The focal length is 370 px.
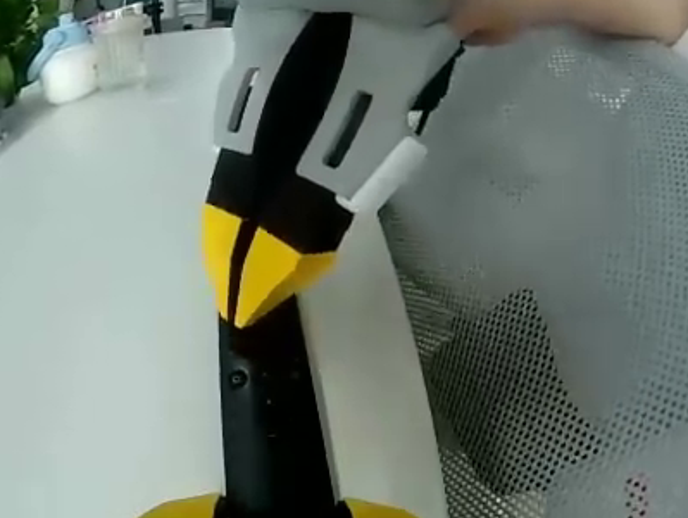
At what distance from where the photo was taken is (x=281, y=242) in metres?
0.117

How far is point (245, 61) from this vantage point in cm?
11.3

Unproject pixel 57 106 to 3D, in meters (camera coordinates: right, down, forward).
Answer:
(-0.430, -0.271, 0.409)

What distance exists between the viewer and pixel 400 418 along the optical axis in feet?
0.475

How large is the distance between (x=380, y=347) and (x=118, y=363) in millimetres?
125

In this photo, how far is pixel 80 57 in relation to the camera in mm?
377

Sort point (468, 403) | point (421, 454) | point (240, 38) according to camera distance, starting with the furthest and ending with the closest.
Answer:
1. point (468, 403)
2. point (421, 454)
3. point (240, 38)

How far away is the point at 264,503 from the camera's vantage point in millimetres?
99

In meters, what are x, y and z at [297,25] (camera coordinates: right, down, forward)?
(-0.012, -0.078, 0.102)

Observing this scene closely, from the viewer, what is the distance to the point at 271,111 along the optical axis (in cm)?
11.5

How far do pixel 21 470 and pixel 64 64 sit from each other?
0.549m

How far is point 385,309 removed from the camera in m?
0.190

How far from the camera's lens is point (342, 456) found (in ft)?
0.419

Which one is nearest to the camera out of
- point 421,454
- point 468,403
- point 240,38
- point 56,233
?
point 240,38

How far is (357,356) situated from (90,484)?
131 millimetres

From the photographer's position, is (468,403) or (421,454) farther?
(468,403)

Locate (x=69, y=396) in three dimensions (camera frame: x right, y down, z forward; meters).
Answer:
(-0.121, 0.057, 0.119)

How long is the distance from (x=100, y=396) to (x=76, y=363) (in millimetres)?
24

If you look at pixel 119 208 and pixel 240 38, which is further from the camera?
pixel 119 208

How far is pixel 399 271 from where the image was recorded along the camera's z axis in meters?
0.244

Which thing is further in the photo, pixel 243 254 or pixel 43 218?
pixel 43 218

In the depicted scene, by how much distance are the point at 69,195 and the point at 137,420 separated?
211mm

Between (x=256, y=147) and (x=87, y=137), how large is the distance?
0.330 metres
